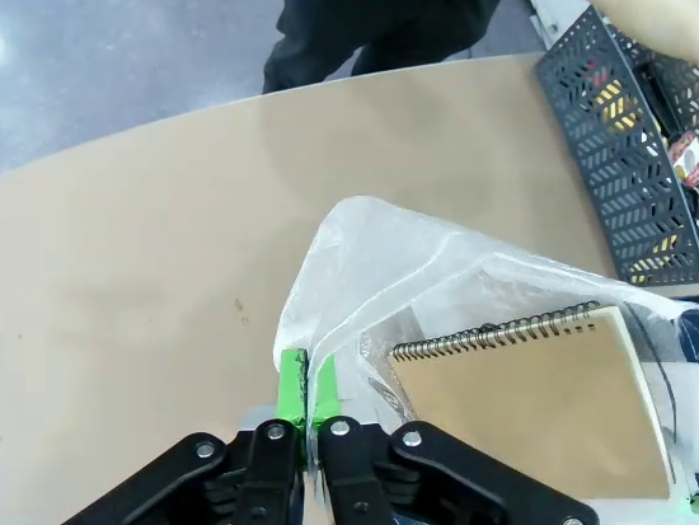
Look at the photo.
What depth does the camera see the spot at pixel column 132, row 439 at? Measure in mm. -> 323 millimetres
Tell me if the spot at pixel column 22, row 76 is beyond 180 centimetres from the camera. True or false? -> false
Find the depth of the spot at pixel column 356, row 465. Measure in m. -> 0.092 metres
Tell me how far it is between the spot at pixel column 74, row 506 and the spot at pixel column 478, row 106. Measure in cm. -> 52.8 centimetres
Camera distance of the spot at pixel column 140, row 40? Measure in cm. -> 126.1 centimetres
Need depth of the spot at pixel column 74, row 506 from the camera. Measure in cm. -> 30.0 centimetres
